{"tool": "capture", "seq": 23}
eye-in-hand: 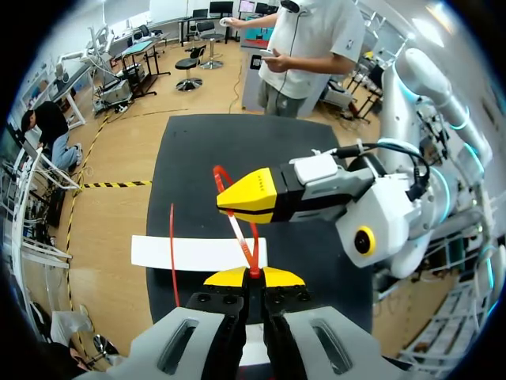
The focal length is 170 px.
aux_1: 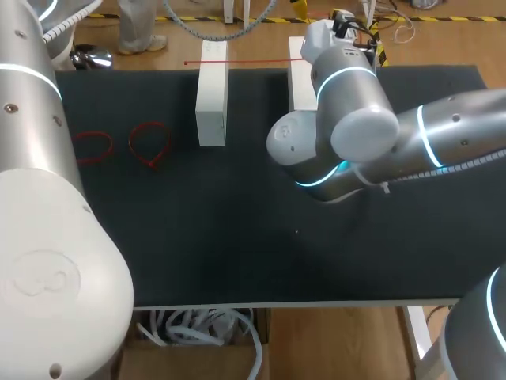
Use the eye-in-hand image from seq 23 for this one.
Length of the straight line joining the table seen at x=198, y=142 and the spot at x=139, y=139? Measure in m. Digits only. 1.373
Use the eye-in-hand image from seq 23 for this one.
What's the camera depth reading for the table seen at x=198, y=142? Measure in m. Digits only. 0.505
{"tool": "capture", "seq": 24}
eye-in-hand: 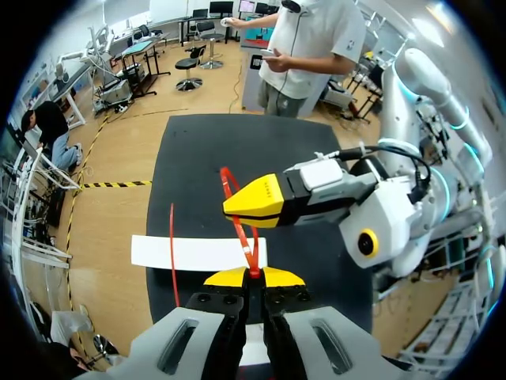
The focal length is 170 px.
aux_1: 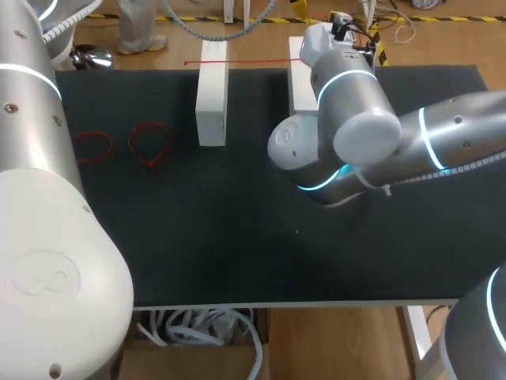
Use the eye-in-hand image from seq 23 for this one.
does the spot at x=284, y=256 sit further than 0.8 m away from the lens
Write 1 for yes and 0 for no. 0
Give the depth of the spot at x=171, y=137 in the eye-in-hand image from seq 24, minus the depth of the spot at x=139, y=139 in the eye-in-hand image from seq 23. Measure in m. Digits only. -0.838
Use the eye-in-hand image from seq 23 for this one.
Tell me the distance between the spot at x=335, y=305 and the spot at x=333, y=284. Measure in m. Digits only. 0.070
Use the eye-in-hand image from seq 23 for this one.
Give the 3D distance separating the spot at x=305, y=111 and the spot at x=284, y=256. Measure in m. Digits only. 1.853
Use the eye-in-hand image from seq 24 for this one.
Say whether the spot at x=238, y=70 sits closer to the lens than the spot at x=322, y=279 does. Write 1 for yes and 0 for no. 0
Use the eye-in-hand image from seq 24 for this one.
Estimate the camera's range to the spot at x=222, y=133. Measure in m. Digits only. 0.534
